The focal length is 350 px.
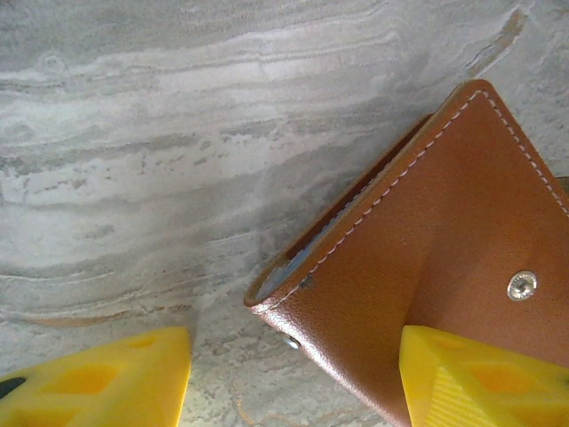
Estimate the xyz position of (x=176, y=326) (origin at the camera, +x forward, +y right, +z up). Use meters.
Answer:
(0.088, -0.029, -0.029)

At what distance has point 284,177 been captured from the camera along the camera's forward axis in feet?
0.301

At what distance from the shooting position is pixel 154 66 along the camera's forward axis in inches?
3.12

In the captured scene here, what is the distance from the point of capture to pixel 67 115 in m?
0.077

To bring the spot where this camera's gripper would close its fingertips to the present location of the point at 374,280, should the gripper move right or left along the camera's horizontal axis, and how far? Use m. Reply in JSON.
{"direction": "right", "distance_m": 0.019}

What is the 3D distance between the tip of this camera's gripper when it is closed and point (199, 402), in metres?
0.033

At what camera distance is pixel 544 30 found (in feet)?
0.335

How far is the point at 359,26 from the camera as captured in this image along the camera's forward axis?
0.292 feet

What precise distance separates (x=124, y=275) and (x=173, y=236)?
1.6 centimetres

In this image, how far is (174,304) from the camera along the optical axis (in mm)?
91

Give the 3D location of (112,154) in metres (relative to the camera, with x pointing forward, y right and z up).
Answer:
(0.081, -0.041, 0.014)

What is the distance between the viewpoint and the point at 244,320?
97 millimetres

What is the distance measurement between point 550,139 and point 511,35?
3.5 centimetres

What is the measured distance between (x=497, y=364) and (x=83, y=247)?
0.095 metres

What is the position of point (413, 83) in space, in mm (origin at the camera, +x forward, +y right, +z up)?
(95, 34, 36)

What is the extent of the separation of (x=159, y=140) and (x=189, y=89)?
0.014m

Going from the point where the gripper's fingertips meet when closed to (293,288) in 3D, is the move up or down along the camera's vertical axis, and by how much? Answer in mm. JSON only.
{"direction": "up", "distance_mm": 18}

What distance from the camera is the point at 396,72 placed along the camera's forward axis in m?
0.094

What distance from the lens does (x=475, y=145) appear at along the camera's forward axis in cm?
8.2

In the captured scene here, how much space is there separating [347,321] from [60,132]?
7.9cm

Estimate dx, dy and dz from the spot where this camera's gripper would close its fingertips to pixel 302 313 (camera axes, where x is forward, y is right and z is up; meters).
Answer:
(-0.012, 0.002, 0.012)

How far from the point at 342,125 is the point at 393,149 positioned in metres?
0.015
